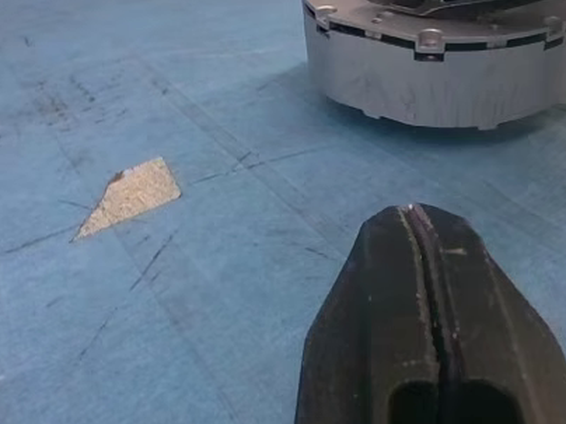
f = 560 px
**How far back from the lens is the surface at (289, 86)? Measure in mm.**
209 mm, roughly.

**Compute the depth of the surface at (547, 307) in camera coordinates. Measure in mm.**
That's 110 mm.

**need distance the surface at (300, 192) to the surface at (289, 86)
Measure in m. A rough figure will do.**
About 0.07 m apart.

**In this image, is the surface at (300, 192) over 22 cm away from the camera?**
no

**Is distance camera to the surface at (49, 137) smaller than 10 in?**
yes

